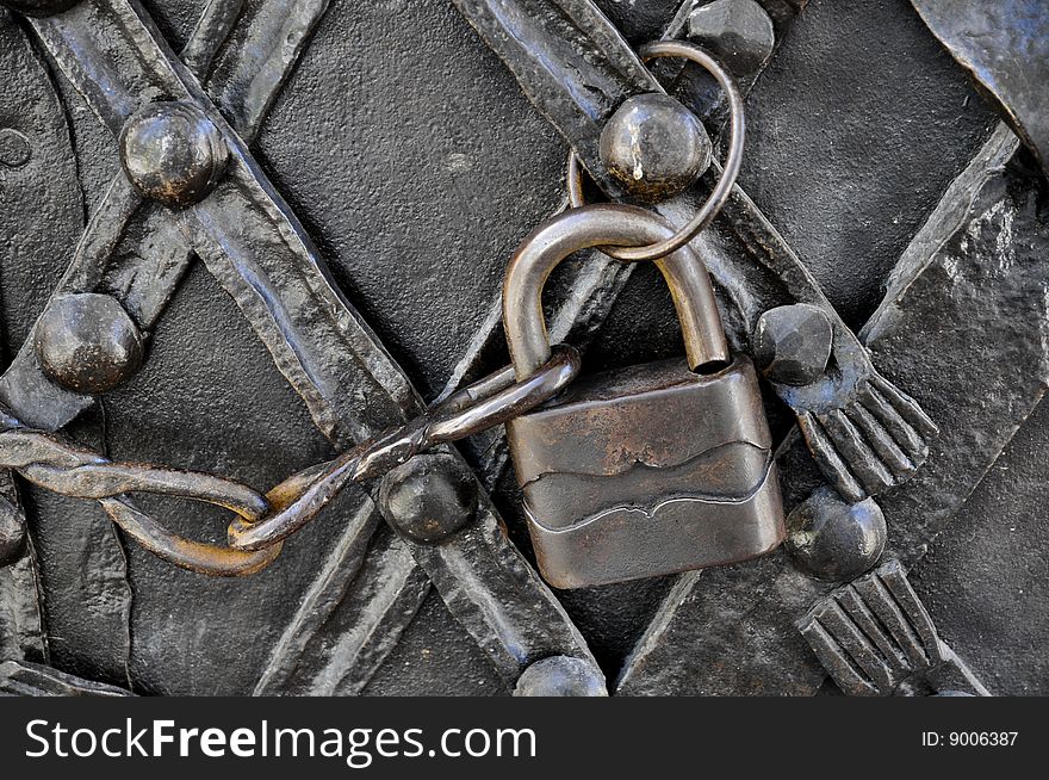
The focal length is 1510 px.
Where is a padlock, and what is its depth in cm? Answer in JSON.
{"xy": [639, 429], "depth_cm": 36.3}
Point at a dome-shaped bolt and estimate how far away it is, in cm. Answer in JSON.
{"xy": [655, 147], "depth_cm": 36.2}
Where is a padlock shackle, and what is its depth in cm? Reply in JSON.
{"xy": [599, 235], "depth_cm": 35.8}
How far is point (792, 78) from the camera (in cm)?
38.4
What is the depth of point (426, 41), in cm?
38.3
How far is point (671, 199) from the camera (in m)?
0.378
